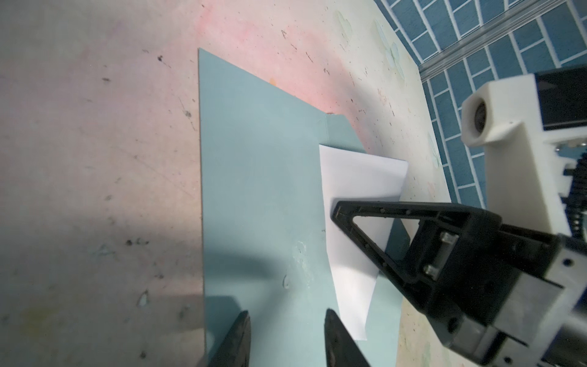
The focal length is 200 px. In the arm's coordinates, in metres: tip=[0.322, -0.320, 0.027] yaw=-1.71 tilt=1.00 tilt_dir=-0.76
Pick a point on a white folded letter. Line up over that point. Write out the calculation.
White folded letter: pixel (358, 177)
Going straight down, the gripper lands at: (262, 314)
Gap right in the picture ≈ 0.078 m
Gap up in the picture ≈ 0.086 m
Picture right, in the arm's axes = (cos(yaw), sin(yaw)) = (cos(-1.71), sin(-1.71)) = (-0.139, -0.990)
Picture up, in the arm's axes = (-sin(yaw), cos(yaw)) = (0.990, -0.139)
Move = gap right * picture right + gap up * picture up = 0.078 * (-0.139, -0.990) + 0.086 * (0.990, -0.139) = (0.074, -0.089) m
New position = tip + move = (0.322, -0.320) + (0.074, -0.089) = (0.396, -0.409) m
Distance to move = sqrt(0.074^2 + (-0.089)^2) = 0.116 m
Lined up to begin with (within 0.02 m)? 0.116 >= 0.02, so no
